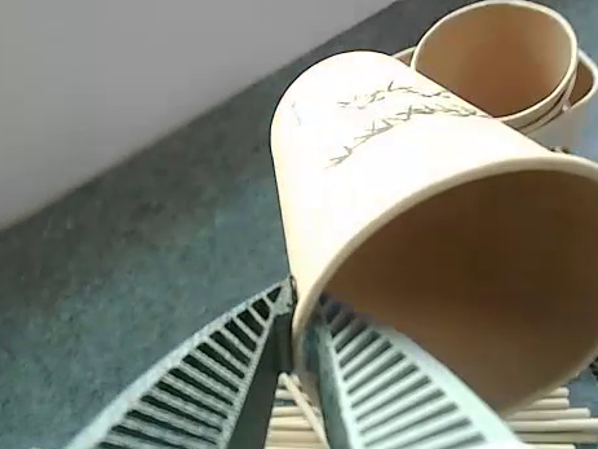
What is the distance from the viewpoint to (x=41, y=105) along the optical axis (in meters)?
0.47

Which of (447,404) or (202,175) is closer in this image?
(447,404)

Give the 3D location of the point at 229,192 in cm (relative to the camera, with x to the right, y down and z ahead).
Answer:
(-5.8, -2.7, 48.4)

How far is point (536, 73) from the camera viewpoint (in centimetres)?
29.5

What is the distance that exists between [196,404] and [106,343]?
36.4cm

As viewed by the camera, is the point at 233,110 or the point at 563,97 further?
the point at 233,110

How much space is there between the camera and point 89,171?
53.1 cm

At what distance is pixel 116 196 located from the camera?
1.679 feet

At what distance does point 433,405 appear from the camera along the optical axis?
93 mm

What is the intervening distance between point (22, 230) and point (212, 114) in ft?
0.64

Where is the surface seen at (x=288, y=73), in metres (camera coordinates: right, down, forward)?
(-0.010, -0.142, 0.544)

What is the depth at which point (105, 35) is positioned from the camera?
17.91 inches

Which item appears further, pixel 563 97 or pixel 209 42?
pixel 209 42

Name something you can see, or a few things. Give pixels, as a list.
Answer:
- paper cup [442,210]

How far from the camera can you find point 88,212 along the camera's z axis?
509 millimetres

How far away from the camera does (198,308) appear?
432 mm

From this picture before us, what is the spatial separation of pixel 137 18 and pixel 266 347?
40.9 centimetres

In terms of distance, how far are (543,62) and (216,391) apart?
0.843ft
